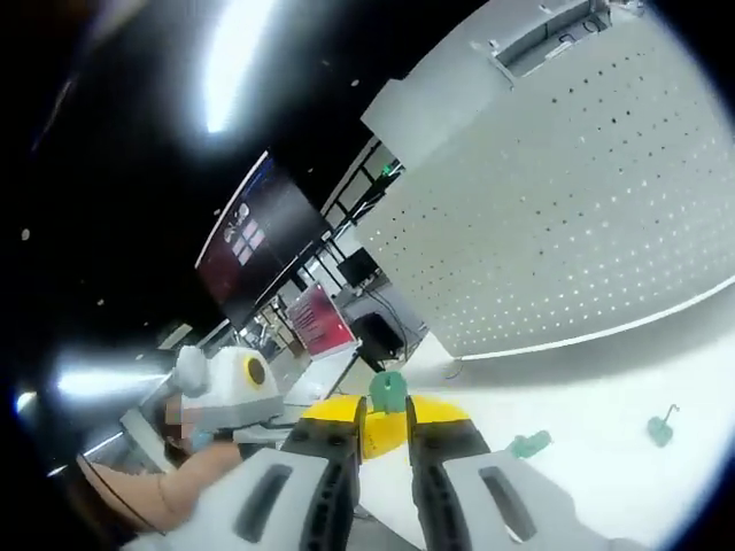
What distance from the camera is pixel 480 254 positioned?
1.114 ft

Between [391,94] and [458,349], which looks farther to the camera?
[391,94]

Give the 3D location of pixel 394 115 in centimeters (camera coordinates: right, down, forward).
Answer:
(15.2, -206.3, 249.3)

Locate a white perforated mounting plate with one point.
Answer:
[597, 207]

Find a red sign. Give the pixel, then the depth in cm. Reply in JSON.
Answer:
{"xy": [322, 319], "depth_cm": 81.7}

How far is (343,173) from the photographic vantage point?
4.059 meters

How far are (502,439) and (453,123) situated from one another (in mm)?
2845

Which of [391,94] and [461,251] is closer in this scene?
[461,251]

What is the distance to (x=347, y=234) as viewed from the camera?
524.1 centimetres

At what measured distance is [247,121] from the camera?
5.474 ft

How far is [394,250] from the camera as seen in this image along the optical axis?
44.5cm

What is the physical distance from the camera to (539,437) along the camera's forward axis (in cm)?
21.6

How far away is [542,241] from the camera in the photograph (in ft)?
0.873

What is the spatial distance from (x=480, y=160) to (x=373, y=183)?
417.0 cm

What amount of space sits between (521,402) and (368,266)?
113.18 inches

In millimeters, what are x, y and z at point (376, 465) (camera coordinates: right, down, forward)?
(-12, 361, 378)

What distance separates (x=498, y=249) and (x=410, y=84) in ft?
9.636

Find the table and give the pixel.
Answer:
(597, 390)

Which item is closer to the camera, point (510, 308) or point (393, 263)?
point (510, 308)

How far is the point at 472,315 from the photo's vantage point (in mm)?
418
